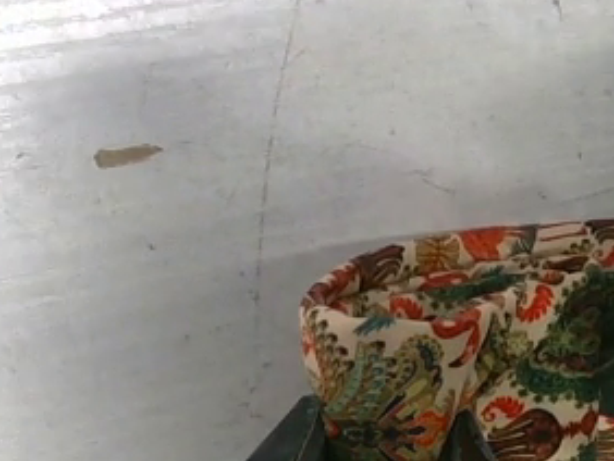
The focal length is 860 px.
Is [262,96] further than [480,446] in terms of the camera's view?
Yes

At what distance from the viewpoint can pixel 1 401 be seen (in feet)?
0.57

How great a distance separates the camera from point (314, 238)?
0.601 feet

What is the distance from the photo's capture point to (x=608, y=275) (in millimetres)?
183

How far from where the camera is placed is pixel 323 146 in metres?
0.18

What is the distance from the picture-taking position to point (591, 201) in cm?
19.5

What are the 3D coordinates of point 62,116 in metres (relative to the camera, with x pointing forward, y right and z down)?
(0.171, -0.045, -0.021)

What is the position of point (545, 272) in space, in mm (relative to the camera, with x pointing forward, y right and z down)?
(172, 49, 9)

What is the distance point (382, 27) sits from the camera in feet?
0.59

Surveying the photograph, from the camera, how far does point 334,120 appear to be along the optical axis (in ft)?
0.59

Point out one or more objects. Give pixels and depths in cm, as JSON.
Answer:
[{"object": "small brown fleck", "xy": [127, 155], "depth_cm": 17.4}]

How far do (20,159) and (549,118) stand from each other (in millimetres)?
110

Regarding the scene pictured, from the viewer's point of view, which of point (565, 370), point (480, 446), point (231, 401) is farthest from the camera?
point (231, 401)

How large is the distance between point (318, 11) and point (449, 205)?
49mm

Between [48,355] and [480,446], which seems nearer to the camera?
[480,446]

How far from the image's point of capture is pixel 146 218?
17.6 cm

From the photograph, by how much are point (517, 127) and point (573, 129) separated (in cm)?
1.4

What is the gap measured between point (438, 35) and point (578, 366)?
0.07m
